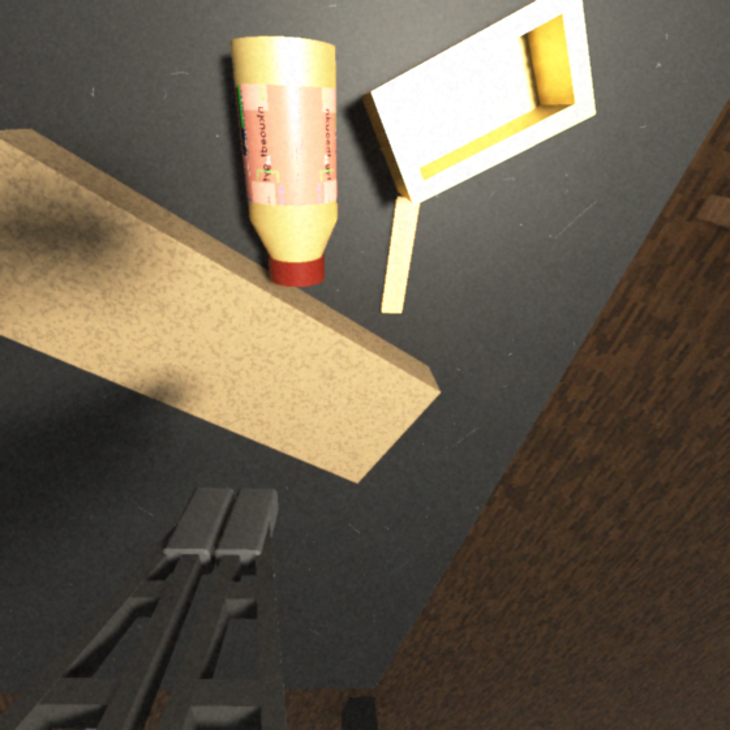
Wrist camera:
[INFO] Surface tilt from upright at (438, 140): 90°
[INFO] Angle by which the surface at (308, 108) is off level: 26°
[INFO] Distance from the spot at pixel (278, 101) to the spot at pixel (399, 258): 108 mm
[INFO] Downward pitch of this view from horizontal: 58°
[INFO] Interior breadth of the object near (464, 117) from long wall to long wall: 34 mm
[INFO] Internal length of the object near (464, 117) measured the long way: 74 mm
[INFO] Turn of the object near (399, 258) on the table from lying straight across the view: 84°
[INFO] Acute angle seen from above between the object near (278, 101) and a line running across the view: 89°
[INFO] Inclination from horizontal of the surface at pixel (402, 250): 0°
